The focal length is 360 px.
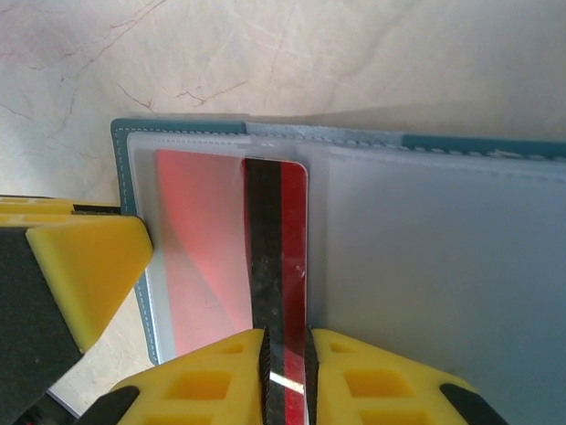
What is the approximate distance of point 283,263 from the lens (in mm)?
95

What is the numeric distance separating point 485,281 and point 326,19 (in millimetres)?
63

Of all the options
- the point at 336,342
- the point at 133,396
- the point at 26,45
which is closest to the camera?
the point at 133,396

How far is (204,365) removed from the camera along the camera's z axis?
71 millimetres

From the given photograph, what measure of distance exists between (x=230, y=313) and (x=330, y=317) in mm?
37

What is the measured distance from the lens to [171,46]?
0.334ft

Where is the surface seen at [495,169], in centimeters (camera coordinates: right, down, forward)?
(3.8, -0.8, 6.4)

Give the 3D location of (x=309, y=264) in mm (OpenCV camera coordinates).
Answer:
(7, 13, 91)

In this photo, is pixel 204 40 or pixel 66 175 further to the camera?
pixel 66 175

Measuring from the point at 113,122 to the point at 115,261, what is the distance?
5.2 cm

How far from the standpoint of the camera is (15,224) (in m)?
0.086

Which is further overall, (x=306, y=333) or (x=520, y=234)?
(x=306, y=333)

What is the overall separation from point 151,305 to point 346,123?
108 millimetres

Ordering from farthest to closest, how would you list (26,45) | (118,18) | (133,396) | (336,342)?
(26,45)
(118,18)
(336,342)
(133,396)

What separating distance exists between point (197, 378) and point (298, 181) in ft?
0.157

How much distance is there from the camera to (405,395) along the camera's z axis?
6.3cm

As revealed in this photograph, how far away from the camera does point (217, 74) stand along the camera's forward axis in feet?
0.316

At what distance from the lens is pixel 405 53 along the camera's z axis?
70 mm

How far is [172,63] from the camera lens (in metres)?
0.104

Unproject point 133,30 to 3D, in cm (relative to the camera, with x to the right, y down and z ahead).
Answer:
(-4.5, -5.5, 10.8)

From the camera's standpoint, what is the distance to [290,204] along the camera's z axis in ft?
0.291

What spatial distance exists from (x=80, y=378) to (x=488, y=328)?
25.9 cm
